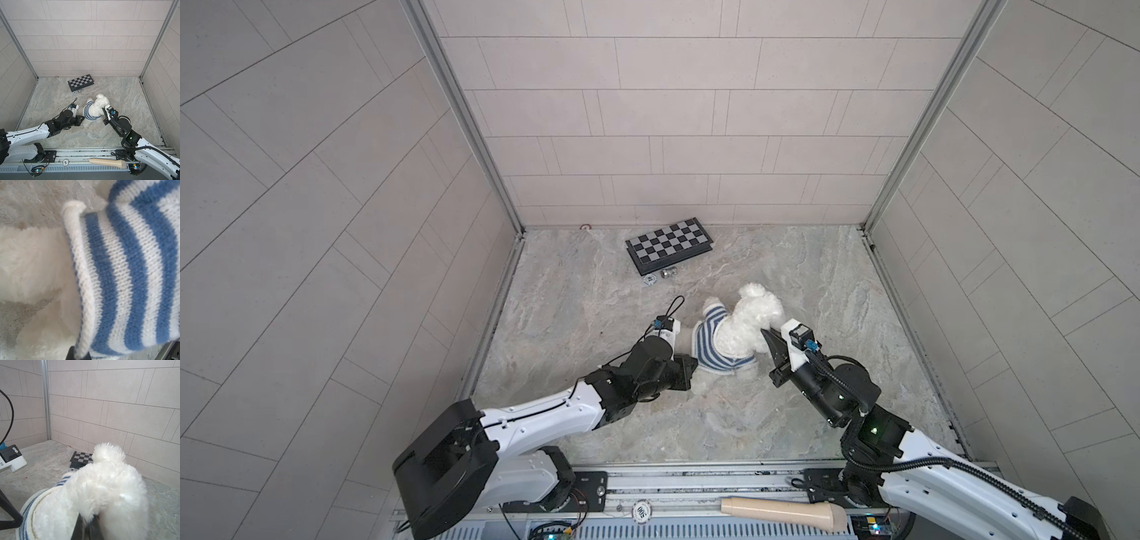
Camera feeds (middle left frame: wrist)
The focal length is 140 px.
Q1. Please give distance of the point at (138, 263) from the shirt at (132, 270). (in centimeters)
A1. Just about 0.4 cm.

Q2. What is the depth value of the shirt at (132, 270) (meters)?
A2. It's roughly 0.070 m from the lens.

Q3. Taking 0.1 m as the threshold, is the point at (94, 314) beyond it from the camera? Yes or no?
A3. No

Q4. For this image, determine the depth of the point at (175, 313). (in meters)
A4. Close to 0.079 m.

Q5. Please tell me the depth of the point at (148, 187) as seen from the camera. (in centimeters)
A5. Roughly 7.1 cm.

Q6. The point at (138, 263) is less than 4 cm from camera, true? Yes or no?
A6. No

